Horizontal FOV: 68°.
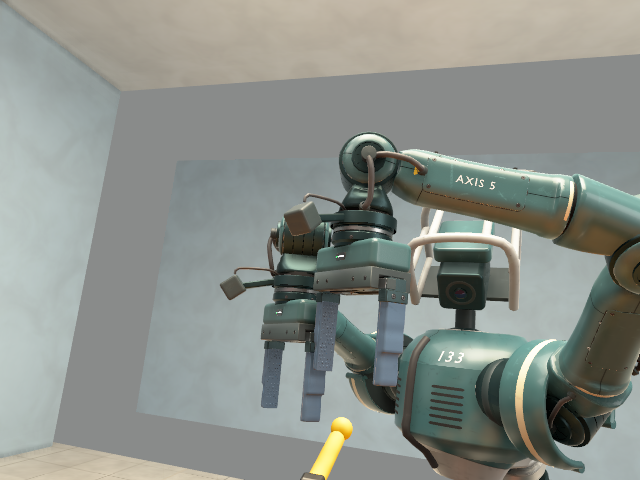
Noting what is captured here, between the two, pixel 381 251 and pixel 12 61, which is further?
pixel 12 61

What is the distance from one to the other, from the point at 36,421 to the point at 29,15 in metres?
2.911

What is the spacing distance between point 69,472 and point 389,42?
3.546 meters

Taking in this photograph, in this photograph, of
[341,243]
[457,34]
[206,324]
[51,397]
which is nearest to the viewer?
[341,243]

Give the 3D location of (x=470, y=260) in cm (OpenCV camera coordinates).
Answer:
(27.4, 3.7, 86.4)

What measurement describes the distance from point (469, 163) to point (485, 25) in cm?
290.1

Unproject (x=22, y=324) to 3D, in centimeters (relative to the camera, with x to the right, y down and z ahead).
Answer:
(-211.9, 60.2, 338.0)

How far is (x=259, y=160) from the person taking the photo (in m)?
5.601

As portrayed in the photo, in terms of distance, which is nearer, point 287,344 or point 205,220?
point 287,344

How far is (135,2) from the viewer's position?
9.996 feet

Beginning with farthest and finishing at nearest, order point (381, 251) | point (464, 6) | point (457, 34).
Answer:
1. point (457, 34)
2. point (464, 6)
3. point (381, 251)

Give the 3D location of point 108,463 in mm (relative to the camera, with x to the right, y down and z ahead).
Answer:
(-1501, 1586, 3367)

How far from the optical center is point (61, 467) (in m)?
3.182

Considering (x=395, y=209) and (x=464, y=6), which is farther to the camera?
(x=395, y=209)

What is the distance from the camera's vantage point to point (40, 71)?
3456 mm

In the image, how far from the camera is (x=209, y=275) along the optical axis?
214.68 inches

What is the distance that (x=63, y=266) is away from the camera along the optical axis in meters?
3.710

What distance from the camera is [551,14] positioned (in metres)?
2.802

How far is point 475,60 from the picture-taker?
331.4 centimetres

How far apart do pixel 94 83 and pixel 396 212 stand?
10.021ft

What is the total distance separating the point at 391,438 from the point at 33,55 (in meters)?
4.367

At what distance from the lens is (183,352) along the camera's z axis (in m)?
5.332

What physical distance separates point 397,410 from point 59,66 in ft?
12.574
